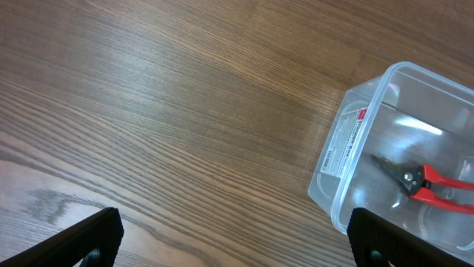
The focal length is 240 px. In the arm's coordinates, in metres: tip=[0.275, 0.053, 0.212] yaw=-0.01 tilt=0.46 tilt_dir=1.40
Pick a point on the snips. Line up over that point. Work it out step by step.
Snips: pixel (431, 174)
Where the gripper would land: (222, 160)
Offset right in the picture ≈ 0.283 m
Offset up in the picture ≈ -0.018 m
Picture right, in the arm's axes = (cos(yaw), sin(yaw)) = (cos(-0.01), sin(-0.01)) = (1.000, -0.010)
Picture up, in the arm's axes = (-sin(yaw), cos(yaw)) = (0.010, 1.000)
Move = offset right · picture right + offset up · picture up = 0.283 · (1.000, -0.010) + (-0.018) · (0.010, 1.000) = (0.283, -0.021) m
New position = tip + move = (0.275, 0.053) + (0.283, -0.021) = (0.558, 0.032) m
Length of the move = √(0.283² + (-0.021)²) = 0.284 m
Lined up before moving (within 0.02 m)? 0.284 ≥ 0.02, so no
